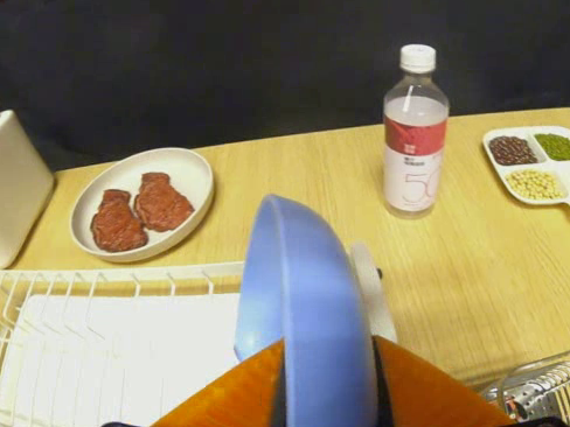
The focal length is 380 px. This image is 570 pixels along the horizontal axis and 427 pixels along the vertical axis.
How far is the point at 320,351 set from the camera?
0.096 metres

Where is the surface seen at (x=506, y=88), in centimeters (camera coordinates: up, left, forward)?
(23.3, -35.8, 51.7)

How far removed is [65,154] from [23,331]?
0.477 meters

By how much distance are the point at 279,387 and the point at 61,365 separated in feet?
0.987

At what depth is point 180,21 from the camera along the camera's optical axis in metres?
0.471

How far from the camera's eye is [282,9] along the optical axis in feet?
1.488

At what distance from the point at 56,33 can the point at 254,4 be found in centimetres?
33.7

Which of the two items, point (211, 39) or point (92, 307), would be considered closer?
point (92, 307)

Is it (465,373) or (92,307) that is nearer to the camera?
(465,373)

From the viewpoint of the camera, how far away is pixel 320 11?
0.452m

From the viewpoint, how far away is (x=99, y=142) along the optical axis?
2.129 feet

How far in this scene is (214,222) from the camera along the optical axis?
0.428m

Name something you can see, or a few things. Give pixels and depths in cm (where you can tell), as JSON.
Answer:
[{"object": "blue plate", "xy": [308, 337], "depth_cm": 9.9}, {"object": "white wire dish rack", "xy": [62, 359]}, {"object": "water bottle", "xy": [416, 131]}]

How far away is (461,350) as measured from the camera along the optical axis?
0.842ft

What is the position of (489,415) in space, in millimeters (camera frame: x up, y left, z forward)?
(-61, -50, 75)

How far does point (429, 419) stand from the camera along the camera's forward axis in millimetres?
79

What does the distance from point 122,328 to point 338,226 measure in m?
0.245

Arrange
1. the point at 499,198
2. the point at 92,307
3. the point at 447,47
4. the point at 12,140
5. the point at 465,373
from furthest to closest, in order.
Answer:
1. the point at 447,47
2. the point at 12,140
3. the point at 499,198
4. the point at 92,307
5. the point at 465,373
